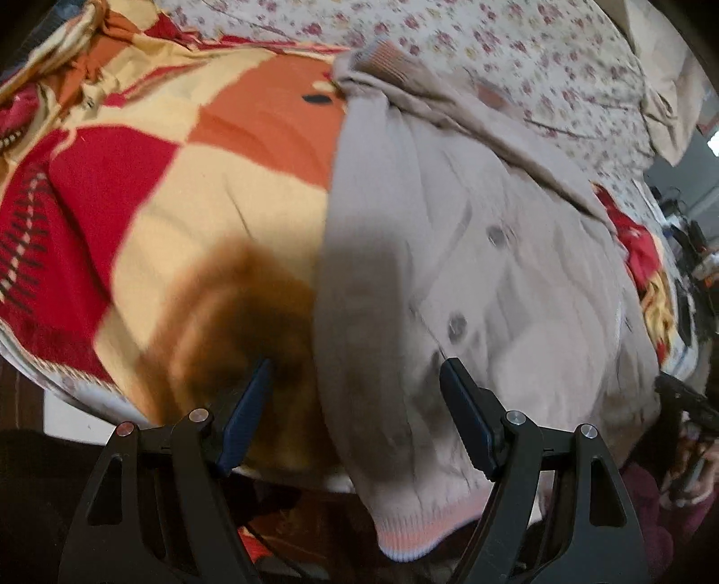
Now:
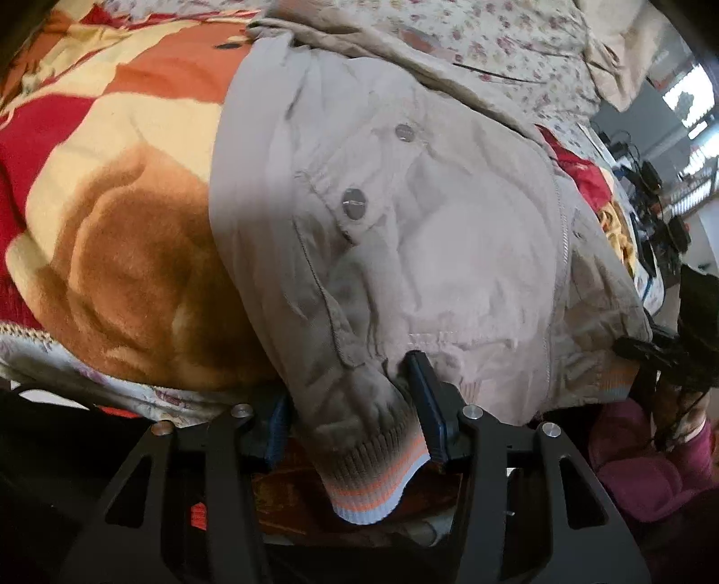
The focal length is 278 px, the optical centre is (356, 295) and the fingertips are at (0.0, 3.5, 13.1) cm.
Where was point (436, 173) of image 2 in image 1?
[521, 284]
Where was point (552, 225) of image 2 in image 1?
[608, 334]
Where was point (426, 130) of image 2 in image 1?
[514, 233]
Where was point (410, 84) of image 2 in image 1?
[500, 174]
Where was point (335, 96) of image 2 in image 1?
[437, 194]
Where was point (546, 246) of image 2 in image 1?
[599, 355]
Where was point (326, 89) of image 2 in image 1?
[427, 182]
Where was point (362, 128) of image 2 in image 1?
[462, 235]
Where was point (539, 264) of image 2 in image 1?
[591, 372]
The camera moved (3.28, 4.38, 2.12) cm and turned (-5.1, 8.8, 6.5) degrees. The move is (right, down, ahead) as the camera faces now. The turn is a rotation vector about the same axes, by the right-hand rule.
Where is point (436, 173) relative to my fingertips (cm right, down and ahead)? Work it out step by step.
In image 1: (521, 284)
Lens distortion: too large to triangulate
Depth by eye ≈ 14.6 cm
Right of the camera ≈ 4.7 cm
Down from the camera ≈ -7.1 cm
From the fingertips = (right, down, depth) - fingertips = (4.7, -7.1, 14.6) - (0.0, 3.5, 13.1) = (4.7, -10.6, 1.5) cm
Would closing now pinch that exact spot? no
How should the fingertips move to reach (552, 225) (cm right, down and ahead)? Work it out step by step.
In image 1: (608, 334)
Lens distortion: too large to triangulate
Depth by eye ≈ 15.6 cm
Right of the camera ≈ 13.8 cm
Down from the camera ≈ -5.0 cm
From the fingertips = (right, down, depth) - fingertips = (13.8, -5.0, 15.6) - (0.0, 3.5, 13.1) = (13.8, -8.5, 2.5) cm
Would closing now pinch that exact spot? no
